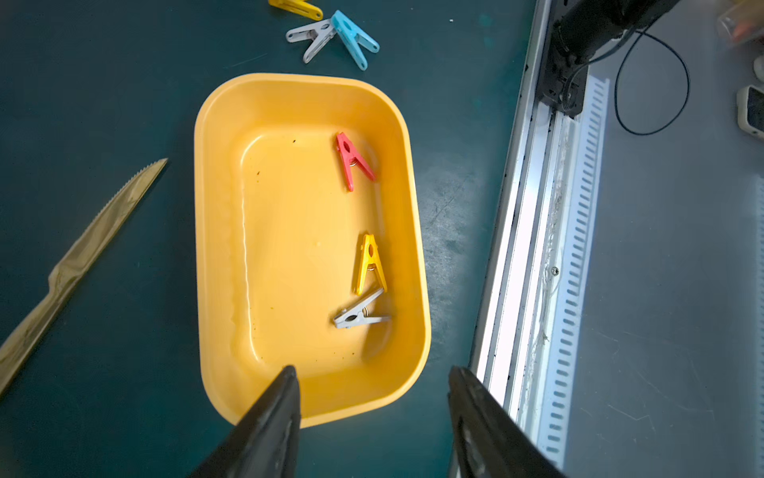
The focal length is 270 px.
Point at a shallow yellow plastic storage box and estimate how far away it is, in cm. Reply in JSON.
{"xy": [282, 223], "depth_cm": 25.4}
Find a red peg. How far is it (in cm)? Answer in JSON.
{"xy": [351, 156], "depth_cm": 26.9}
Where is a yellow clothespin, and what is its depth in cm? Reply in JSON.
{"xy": [370, 253], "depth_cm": 27.2}
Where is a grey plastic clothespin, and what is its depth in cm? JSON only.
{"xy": [319, 32], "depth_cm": 27.9}
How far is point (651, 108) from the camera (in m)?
0.415
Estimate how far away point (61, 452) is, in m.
0.198
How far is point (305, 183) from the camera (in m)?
0.264
